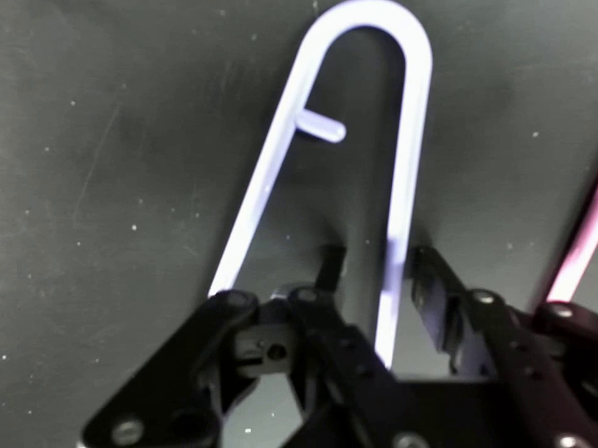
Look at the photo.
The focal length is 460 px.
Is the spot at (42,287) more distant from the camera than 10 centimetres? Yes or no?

Yes

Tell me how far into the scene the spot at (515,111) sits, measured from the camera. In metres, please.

0.148

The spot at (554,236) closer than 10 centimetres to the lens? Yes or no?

No

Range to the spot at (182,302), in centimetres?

17.5

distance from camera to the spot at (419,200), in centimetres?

16.1

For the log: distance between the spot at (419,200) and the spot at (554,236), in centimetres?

5.7

